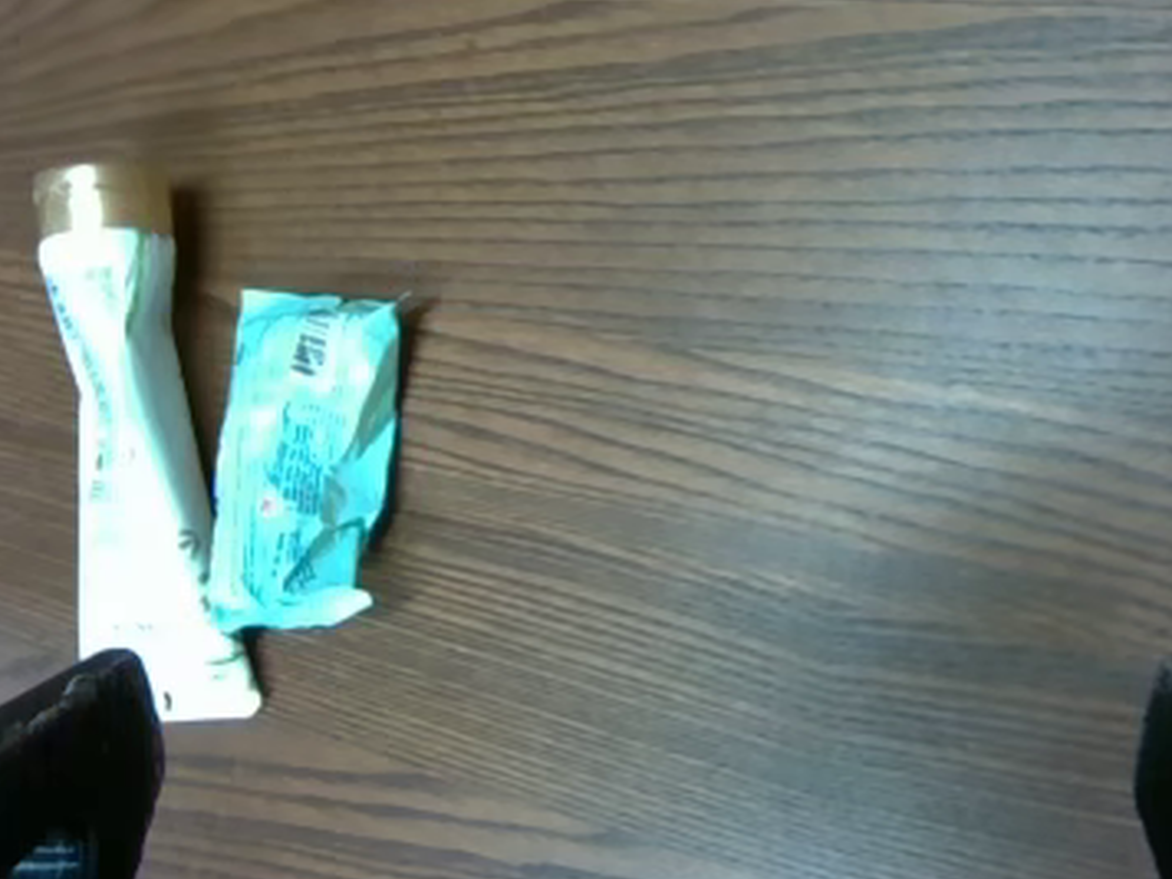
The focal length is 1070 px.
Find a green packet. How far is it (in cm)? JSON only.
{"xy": [311, 393], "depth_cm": 36.5}
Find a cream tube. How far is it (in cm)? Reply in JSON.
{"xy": [106, 248], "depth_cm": 39.0}
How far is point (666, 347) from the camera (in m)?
0.368
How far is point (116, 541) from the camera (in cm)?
39.5
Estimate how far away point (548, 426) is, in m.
0.379
